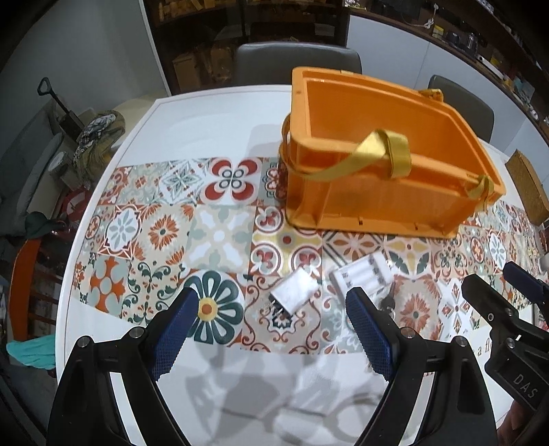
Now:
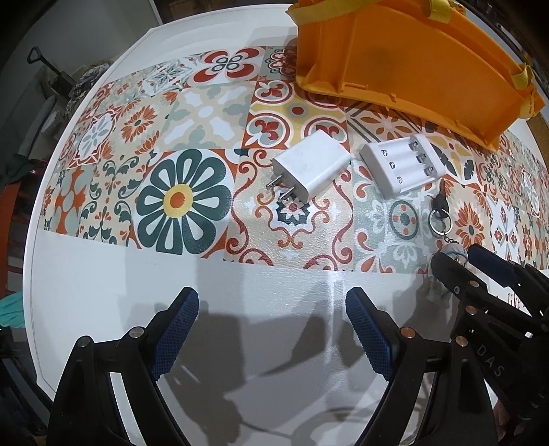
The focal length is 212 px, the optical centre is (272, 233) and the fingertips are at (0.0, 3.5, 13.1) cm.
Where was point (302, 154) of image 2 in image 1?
[287, 289]
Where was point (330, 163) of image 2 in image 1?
[306, 293]
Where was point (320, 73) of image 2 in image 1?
[304, 209]
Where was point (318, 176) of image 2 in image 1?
[297, 301]
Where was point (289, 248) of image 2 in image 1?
[280, 342]
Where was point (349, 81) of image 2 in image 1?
[326, 212]
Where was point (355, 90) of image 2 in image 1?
[331, 219]
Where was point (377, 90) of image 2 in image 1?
[348, 215]
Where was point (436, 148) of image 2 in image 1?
[393, 254]
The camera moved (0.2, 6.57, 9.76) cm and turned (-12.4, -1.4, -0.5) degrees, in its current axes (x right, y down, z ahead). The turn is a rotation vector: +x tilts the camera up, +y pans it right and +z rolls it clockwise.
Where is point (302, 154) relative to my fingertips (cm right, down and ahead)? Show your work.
Match in image 1: (287, 289)
Lens distortion: too large to triangulate
Depth by eye ≈ 13.7 cm
Right of the camera ≈ 2.1 cm
Down from the camera ≈ -5.4 cm
Offset = (right, down, depth) - fingertips = (2.1, -5.4, 13.7) - (0.0, 3.5, 13.1) = (2.1, -8.9, 0.6) cm
Would closing now pinch that exact spot? no
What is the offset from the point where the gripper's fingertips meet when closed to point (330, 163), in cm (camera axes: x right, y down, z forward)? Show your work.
Match in image 1: (306, 293)
Lens distortion: too large to triangulate
Depth by eye ≈ 13.5 cm
Right of the camera ≈ 4.0 cm
Down from the camera ≈ -4.8 cm
Offset = (right, down, depth) - fingertips = (4.0, -4.8, 13.5) - (0.0, 3.5, 13.1) = (4.0, -8.3, 0.4) cm
Would closing now pinch that exact spot? no
